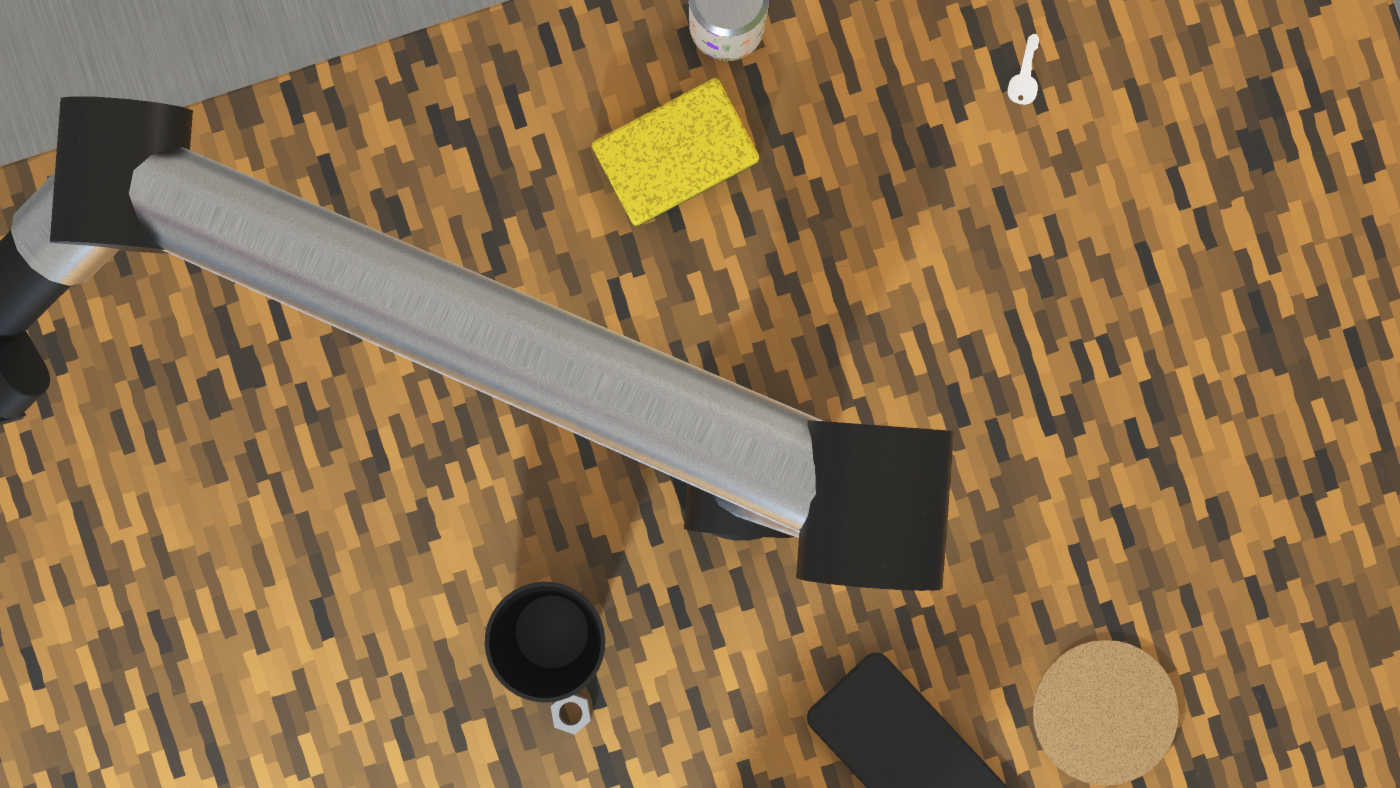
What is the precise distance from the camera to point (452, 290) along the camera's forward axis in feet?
4.564

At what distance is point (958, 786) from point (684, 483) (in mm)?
287

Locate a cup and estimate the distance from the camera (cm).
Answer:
[545, 642], 187.6 cm

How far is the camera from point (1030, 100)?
187.8cm

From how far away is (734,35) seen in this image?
175.1 cm

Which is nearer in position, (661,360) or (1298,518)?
(661,360)

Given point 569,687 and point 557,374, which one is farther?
point 569,687

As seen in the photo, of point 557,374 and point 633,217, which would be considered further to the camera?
point 633,217

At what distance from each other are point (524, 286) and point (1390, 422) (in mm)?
616

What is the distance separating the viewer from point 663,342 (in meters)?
1.881

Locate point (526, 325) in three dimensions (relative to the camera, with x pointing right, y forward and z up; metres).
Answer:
(-0.089, 1.376, 0.035)

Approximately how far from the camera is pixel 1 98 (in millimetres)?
2740

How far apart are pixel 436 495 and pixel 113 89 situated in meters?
1.028

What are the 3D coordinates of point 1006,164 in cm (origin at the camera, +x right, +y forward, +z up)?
(21.5, 188.1, 16.1)

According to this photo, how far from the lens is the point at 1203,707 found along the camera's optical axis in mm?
1879

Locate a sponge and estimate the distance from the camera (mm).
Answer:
(675, 152), 1856 mm

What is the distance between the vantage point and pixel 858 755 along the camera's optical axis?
1871mm

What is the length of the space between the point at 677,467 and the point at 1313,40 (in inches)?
29.41

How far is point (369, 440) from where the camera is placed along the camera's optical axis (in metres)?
1.880
